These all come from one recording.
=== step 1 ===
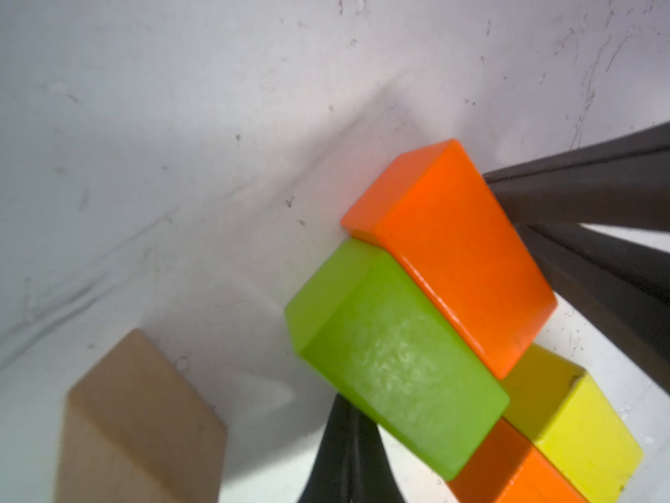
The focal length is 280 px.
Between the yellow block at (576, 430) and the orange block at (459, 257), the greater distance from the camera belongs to the yellow block.
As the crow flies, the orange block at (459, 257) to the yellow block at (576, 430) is 7.9 centimetres.
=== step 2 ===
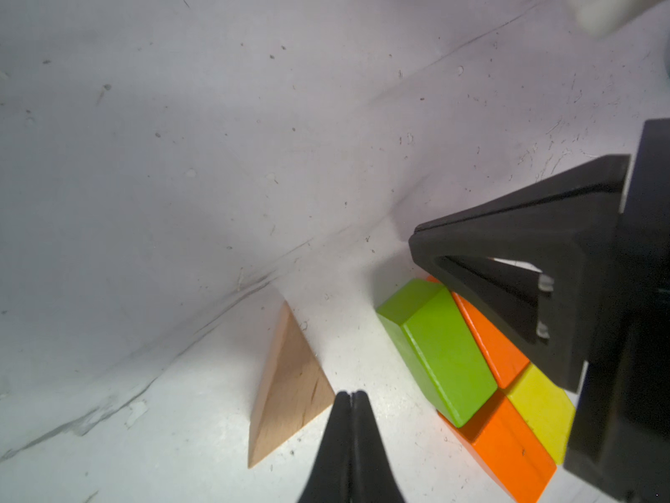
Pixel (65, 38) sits 11.6 centimetres from the camera.
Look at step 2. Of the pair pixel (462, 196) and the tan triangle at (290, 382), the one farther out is pixel (462, 196).
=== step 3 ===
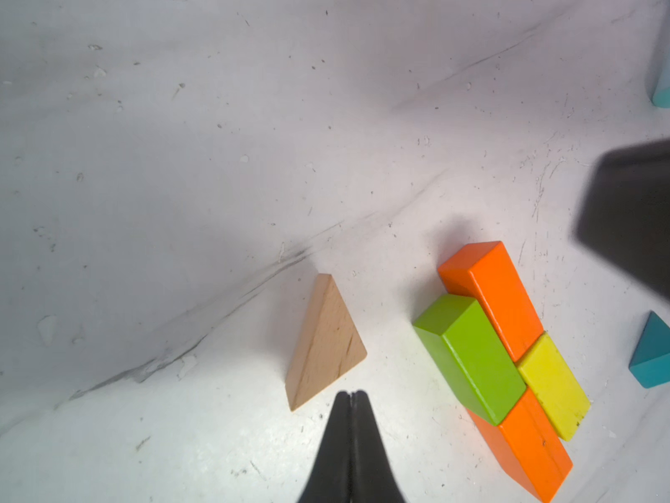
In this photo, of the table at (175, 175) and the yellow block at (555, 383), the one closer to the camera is the table.
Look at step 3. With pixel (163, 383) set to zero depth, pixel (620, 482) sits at 8.0 centimetres.
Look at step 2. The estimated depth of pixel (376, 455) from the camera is 6.8 centimetres.
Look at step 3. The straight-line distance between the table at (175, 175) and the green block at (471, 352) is 17.2 centimetres.
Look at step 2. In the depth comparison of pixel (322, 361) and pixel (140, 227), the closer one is pixel (140, 227).
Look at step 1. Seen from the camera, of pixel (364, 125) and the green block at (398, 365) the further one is pixel (364, 125).
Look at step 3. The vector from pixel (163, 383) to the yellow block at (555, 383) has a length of 21.4 centimetres.
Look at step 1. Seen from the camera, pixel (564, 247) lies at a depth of 7.9 centimetres.
